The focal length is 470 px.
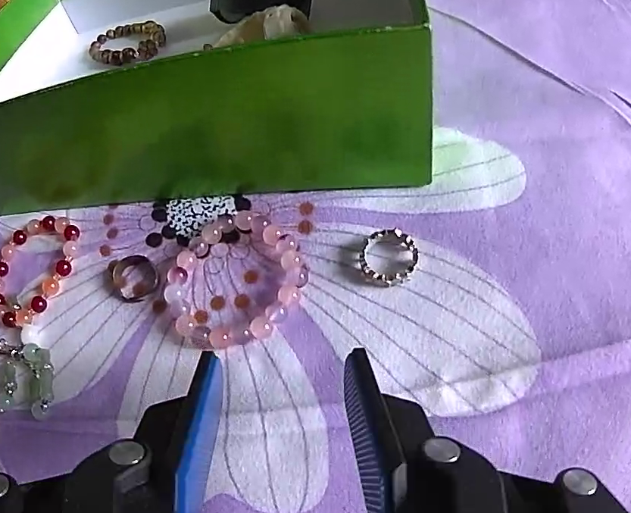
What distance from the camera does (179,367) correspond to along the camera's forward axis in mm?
161

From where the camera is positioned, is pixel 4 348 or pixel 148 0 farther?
pixel 148 0

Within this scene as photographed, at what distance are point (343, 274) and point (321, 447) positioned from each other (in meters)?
0.063

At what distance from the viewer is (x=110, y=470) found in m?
0.070

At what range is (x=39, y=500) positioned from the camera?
66 millimetres

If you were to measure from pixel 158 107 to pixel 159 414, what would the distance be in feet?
0.361

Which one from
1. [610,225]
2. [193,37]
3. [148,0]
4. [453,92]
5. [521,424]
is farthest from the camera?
[148,0]

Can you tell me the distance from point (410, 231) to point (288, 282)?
50mm

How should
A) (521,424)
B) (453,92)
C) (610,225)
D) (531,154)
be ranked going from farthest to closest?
(453,92), (531,154), (610,225), (521,424)

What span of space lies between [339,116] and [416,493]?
12.1 cm

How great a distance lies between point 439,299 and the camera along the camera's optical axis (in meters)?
0.158

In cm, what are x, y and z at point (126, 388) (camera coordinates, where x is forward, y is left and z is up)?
(16.0, 7.0, -5.0)

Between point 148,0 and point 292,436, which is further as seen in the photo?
point 148,0

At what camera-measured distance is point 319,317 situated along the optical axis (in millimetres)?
163

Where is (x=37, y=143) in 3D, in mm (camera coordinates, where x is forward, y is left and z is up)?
(171, 119, 48)

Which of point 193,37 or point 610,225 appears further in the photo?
point 193,37

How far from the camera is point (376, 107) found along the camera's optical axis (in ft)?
0.492

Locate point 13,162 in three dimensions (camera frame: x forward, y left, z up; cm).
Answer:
(18.2, 14.1, 4.4)

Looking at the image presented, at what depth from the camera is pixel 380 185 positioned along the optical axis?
18.5cm

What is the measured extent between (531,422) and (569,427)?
13 millimetres

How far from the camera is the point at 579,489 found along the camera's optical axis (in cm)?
6.5

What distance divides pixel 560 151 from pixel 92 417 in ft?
0.729

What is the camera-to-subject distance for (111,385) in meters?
0.161
